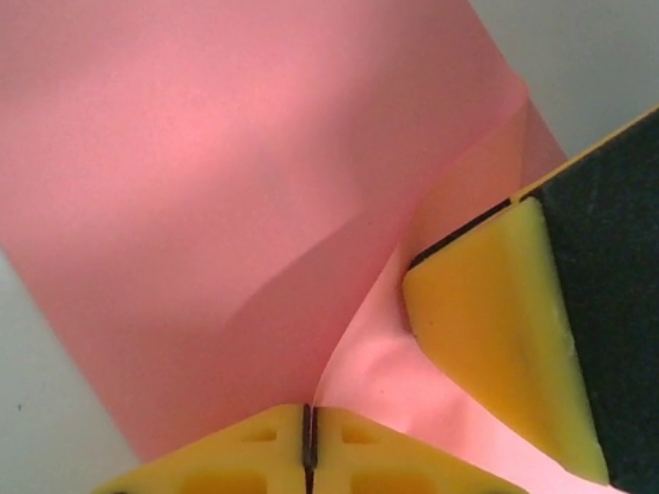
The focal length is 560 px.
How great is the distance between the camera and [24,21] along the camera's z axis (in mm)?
91

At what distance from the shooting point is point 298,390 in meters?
0.097

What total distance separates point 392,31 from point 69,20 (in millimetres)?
59

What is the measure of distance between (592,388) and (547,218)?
0.020 m

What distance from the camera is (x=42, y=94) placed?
91 mm

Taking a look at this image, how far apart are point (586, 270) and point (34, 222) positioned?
0.082 metres

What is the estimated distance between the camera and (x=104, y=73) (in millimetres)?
94

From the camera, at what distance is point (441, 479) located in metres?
0.069

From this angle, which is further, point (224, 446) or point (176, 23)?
point (176, 23)

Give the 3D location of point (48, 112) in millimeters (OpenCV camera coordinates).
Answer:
(-48, -23, 91)

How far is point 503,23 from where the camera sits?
114mm

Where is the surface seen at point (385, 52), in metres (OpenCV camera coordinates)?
(0.011, -0.038, 0.107)

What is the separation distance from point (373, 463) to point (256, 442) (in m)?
0.017

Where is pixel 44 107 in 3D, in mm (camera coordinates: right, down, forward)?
(-48, -24, 91)

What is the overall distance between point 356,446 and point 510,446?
4.4cm

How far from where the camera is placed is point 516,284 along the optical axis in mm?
67

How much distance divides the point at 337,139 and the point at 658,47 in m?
0.077

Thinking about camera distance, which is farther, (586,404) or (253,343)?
(253,343)

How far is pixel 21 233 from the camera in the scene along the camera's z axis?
0.088 m

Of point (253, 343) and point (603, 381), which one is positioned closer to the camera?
point (603, 381)

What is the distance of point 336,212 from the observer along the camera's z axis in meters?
0.102
